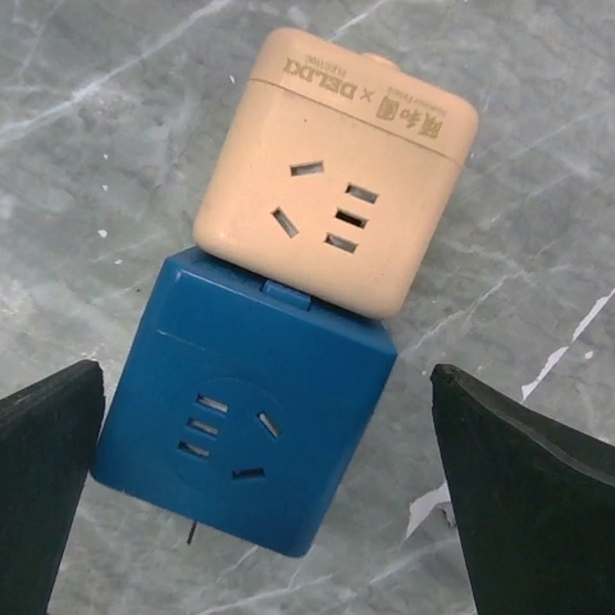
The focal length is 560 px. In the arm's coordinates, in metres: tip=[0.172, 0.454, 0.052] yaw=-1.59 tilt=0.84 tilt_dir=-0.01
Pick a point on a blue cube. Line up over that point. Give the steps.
Blue cube: pixel (255, 372)
Spot straight below the gripper: (265, 374)
Offset right in the image ≈ -0.001 m
Offset up in the image ≈ 0.003 m
Image right, in the arm's axes = (cos(yaw), sin(yaw)) = (cos(-1.59), sin(-1.59)) = (-0.019, -1.000)
Image up, in the arm's axes = (-sin(yaw), cos(yaw)) = (1.000, -0.019)
Move = offset right · image right + offset up · image up = -0.001 · (-0.019, -1.000) + 0.003 · (1.000, -0.019) = (0.003, 0.001) m
New position = tip + move = (0.172, 0.454) + (0.003, 0.001) = (0.175, 0.455) m
Distance to move = √(0.003² + 0.001²) = 0.003 m
Lined up before the move (within 0.02 m)? 0.003 < 0.02, so yes
